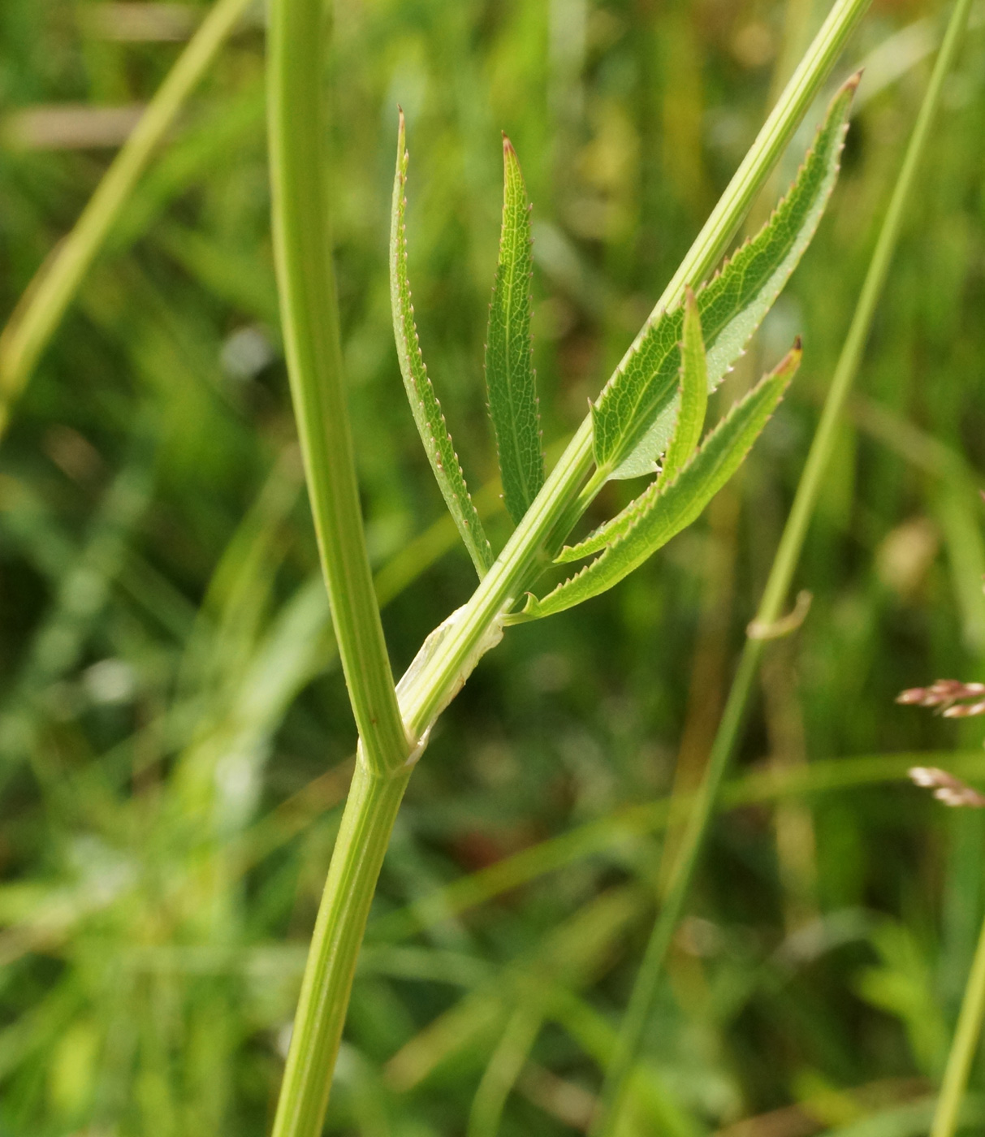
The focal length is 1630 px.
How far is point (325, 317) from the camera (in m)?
0.109
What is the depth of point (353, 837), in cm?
13.5
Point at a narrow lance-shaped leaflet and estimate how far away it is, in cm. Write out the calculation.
Location: (421, 380)
Edge pixels: (400, 114), (479, 574)
Apparent span = √((479 − 400)² + (574 − 114)²) = 467 px
Real span ≈ 4.0 cm
Depth = focal length × real span / apparent span = 1630 × 4.0 / 467 = 14.0 cm
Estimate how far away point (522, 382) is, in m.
0.146
